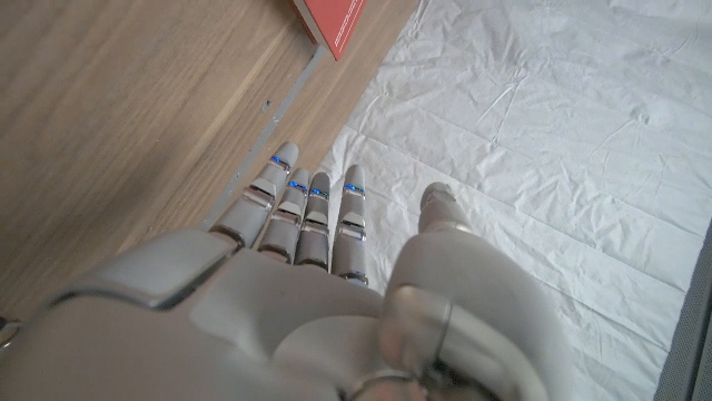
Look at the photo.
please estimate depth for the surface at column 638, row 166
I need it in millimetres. 579 mm.
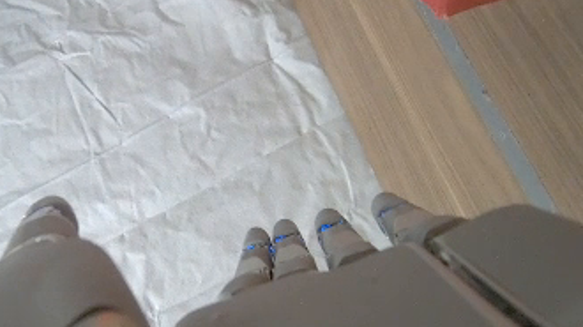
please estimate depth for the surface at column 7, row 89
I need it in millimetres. 559 mm.
